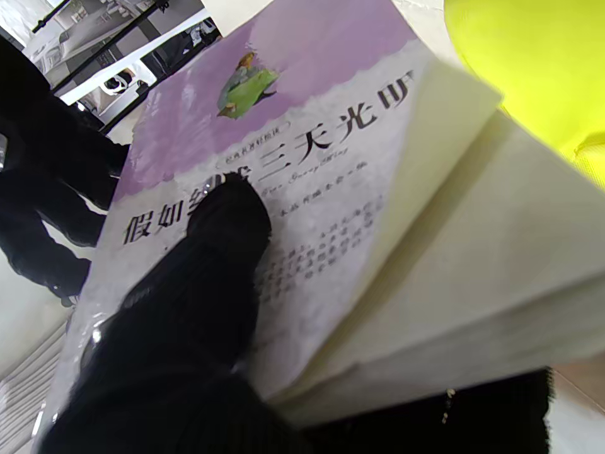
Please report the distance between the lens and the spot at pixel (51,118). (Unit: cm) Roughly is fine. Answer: 21
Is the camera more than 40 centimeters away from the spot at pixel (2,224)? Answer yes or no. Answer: No
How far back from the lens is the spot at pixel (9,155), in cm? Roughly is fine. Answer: 18
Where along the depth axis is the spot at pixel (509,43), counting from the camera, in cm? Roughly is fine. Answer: 15
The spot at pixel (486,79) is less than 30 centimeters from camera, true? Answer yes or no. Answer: Yes
